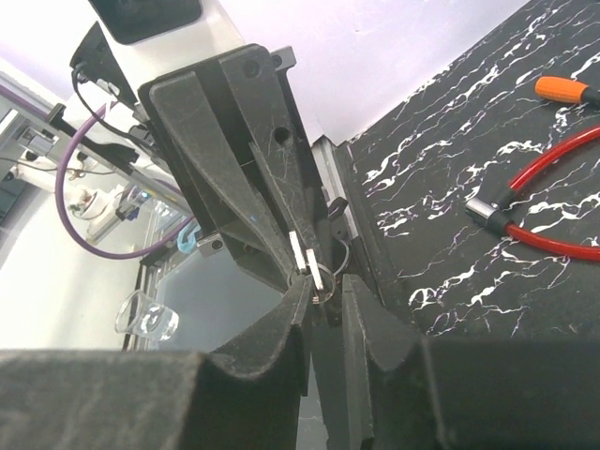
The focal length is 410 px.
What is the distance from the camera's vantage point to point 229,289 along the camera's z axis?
0.784 metres

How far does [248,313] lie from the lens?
0.700 m

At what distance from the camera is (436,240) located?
0.508 m

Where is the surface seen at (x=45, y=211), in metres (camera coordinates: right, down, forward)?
(-1.454, -0.077, 2.443)

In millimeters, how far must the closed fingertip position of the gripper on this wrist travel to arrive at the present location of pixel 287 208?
39

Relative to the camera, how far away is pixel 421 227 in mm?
536

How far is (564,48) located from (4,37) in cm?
81.2

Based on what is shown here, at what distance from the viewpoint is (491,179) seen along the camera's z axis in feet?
1.628

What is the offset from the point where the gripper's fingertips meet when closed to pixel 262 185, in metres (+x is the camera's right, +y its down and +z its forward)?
(-0.021, -0.037, 0.040)

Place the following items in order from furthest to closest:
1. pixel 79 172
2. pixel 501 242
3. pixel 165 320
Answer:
pixel 79 172
pixel 165 320
pixel 501 242

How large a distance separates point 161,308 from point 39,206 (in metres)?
2.073

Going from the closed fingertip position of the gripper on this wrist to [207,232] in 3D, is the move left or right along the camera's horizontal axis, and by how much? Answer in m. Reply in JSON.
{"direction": "left", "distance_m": 0.054}

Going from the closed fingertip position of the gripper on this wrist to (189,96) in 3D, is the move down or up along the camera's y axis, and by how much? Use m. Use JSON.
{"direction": "up", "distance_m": 0.074}

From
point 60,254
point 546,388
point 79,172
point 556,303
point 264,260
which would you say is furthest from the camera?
point 60,254

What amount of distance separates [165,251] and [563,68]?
0.929 metres

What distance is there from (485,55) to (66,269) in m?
2.313

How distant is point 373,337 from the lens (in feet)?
0.271

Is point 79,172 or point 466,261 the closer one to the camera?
point 466,261

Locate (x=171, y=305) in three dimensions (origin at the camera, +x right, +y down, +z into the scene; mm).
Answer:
(-280, 176, 912)

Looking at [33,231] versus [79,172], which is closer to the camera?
[79,172]

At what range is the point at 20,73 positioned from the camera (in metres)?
0.678

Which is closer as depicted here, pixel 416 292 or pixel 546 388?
pixel 546 388

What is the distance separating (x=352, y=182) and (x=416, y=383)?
2.180 ft

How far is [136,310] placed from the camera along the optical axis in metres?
0.804

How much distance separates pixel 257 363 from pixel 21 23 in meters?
0.764

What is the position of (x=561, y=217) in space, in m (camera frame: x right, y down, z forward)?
(0.278, -0.008, 0.409)

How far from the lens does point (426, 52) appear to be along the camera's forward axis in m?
0.717
